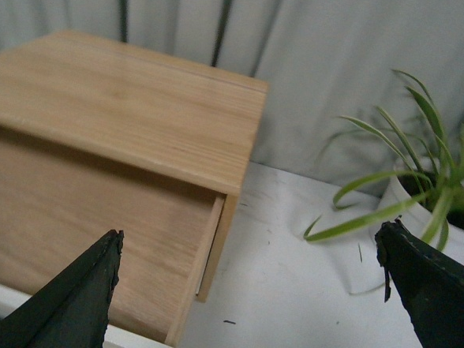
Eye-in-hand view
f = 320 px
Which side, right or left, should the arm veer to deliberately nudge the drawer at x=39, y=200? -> left
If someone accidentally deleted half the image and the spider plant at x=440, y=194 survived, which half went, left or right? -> left
